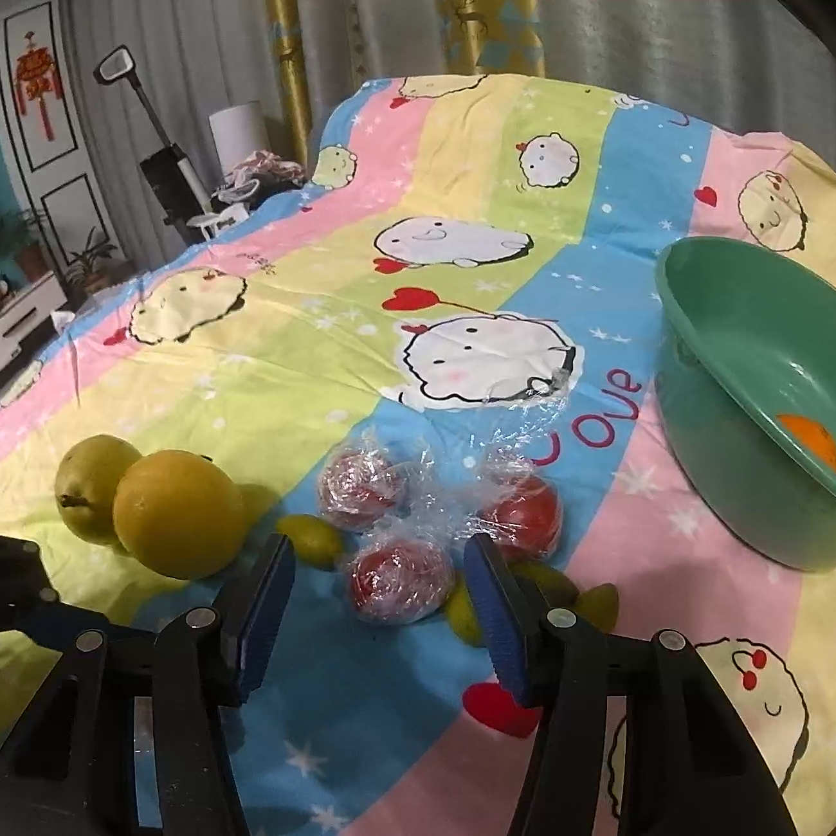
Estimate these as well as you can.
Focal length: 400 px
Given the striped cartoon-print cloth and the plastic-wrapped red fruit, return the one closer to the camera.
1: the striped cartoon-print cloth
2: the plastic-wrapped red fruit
2: the plastic-wrapped red fruit
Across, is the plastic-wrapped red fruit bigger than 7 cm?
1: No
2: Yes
1: No
